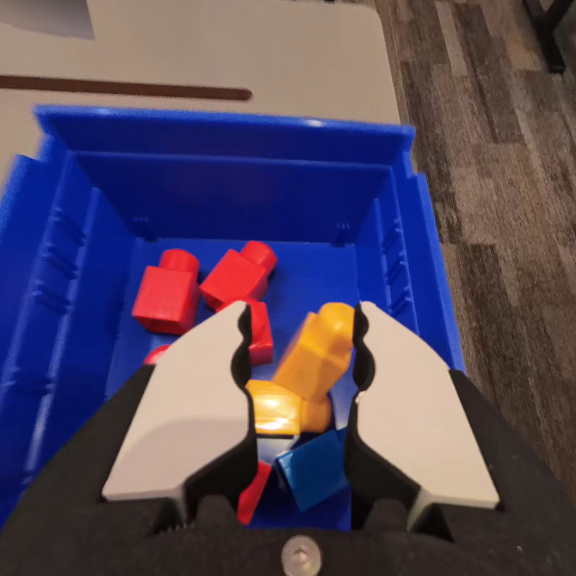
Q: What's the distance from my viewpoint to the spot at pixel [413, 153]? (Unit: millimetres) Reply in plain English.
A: The camera's distance to the spot at pixel [413, 153] comes out to 1395 millimeters.
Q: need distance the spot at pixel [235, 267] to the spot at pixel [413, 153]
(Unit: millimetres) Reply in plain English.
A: The distance from the spot at pixel [235, 267] to the spot at pixel [413, 153] is 1383 millimeters.
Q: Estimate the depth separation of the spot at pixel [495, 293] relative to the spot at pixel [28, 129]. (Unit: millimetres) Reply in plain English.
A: The extra depth of the spot at pixel [495, 293] over the spot at pixel [28, 129] is 777 millimeters.
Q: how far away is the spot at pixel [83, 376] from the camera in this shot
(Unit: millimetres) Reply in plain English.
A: The depth at the spot at pixel [83, 376] is 204 millimeters.
